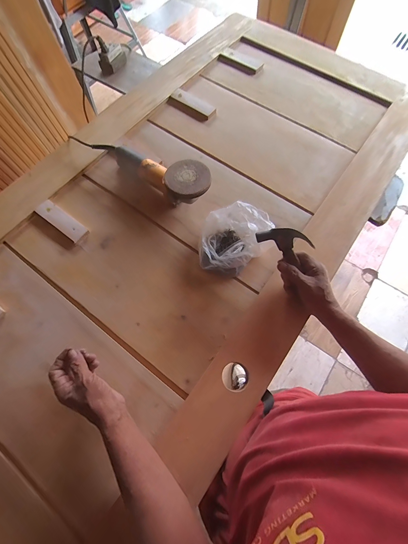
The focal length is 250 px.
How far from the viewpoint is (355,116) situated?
73.5 cm

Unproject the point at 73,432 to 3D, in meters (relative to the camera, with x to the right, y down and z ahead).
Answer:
(-0.248, 0.304, 0.464)

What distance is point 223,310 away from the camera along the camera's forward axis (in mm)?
542

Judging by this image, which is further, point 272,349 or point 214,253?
point 214,253

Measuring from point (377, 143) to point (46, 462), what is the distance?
1.082m

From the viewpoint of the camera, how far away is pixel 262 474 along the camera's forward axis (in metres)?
0.318

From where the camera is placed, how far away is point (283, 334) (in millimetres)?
503

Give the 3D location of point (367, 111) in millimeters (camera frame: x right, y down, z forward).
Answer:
(481, -472, 724)

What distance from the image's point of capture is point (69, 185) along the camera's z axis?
659 mm

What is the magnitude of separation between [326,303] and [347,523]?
328mm

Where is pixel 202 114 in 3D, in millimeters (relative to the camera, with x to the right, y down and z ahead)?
(-6, -476, 741)

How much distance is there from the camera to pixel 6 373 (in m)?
0.499

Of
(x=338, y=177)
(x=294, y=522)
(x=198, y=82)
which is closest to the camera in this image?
(x=294, y=522)

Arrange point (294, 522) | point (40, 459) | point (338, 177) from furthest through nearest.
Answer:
point (338, 177), point (40, 459), point (294, 522)

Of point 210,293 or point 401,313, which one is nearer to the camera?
point 210,293

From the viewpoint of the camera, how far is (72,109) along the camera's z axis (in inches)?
48.28

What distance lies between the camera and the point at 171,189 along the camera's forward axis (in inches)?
20.94

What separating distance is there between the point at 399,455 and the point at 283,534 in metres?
0.126

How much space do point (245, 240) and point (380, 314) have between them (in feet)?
4.279

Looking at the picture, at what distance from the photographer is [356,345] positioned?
17.83 inches

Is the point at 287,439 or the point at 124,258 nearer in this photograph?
the point at 287,439

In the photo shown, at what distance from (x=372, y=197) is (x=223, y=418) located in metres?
0.645

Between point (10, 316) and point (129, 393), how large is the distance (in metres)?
0.316
